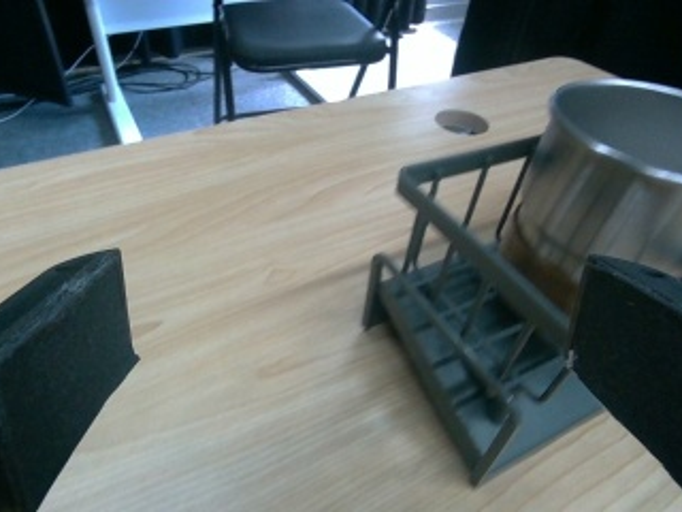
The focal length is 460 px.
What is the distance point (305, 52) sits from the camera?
1000 millimetres

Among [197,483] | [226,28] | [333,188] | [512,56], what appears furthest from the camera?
[512,56]

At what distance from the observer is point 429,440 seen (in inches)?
8.34

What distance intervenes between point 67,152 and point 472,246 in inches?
61.98

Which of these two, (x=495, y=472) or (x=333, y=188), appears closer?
(x=495, y=472)

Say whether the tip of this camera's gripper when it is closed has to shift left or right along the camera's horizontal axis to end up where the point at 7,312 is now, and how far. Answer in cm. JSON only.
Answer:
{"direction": "left", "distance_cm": 5.0}

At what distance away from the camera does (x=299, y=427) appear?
209 mm

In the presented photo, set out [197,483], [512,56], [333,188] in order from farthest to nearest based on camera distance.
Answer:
[512,56] → [333,188] → [197,483]

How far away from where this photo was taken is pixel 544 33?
1.40 metres

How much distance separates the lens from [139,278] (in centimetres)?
26.3

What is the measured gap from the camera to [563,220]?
0.570 feet

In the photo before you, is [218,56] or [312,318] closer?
[312,318]

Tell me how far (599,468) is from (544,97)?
398mm

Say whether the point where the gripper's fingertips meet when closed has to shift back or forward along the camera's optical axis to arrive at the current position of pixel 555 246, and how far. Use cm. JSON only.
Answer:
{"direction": "forward", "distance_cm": 6.8}

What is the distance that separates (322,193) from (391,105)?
6.41 inches

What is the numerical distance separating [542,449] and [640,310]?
16.2cm

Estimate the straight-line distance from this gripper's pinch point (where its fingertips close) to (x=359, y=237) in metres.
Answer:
0.20

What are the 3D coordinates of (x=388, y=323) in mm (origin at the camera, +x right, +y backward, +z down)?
(26, -258, 37)

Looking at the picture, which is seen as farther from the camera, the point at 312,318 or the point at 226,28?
the point at 226,28

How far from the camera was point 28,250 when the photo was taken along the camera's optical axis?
0.27 metres

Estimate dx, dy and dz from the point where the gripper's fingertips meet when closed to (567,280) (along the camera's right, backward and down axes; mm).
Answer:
(85, -71, 3)

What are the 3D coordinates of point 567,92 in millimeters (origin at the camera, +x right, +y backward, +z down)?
(89, -189, -64)

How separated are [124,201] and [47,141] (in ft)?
4.67

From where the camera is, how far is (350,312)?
0.26 m

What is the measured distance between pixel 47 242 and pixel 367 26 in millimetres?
1020

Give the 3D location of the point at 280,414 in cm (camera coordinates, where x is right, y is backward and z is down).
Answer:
(-2.8, -21.2, 7.4)

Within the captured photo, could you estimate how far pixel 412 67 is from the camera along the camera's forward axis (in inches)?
81.52
